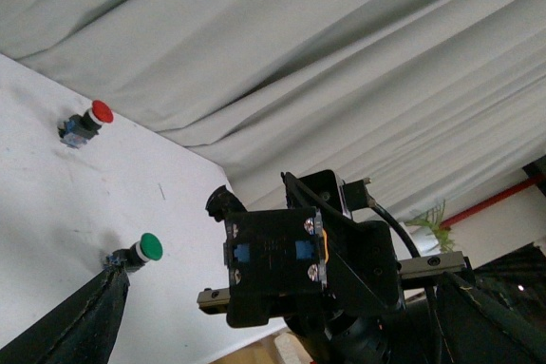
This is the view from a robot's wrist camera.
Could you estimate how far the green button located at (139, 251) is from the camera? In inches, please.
18.5in.
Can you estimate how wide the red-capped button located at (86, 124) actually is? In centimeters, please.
3.8cm.
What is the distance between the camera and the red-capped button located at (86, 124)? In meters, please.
0.535m.
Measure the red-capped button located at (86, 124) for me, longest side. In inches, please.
3.2in.
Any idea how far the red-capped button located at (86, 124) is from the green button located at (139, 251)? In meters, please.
0.204m.
